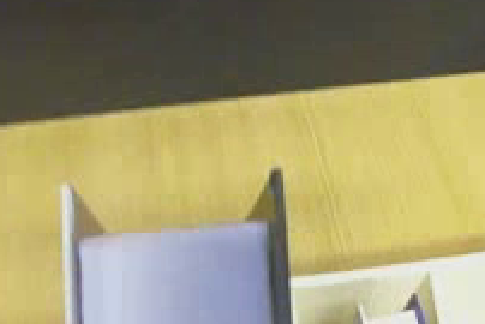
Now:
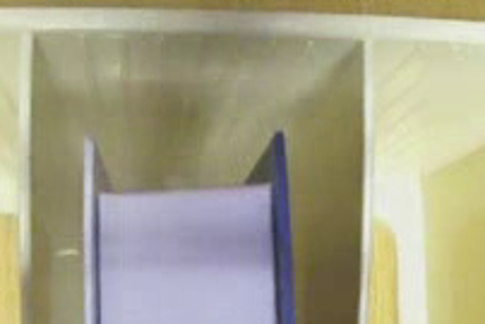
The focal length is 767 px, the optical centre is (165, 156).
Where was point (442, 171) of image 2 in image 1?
out of view
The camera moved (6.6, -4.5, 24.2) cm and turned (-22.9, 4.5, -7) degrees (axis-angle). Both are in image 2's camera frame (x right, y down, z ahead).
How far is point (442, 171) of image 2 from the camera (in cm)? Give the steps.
In image 1: out of view, so can't triangulate
Estimated depth: about 31.2 cm
